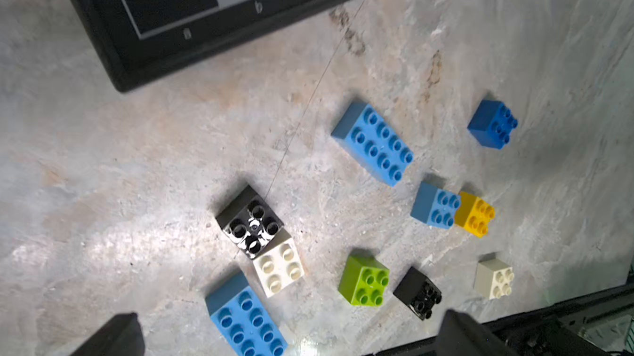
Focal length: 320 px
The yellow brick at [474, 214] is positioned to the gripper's right.
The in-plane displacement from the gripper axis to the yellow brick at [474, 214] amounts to 17.7 centimeters right and 10.1 centimeters down.
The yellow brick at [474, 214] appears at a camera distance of 30.2 centimeters.
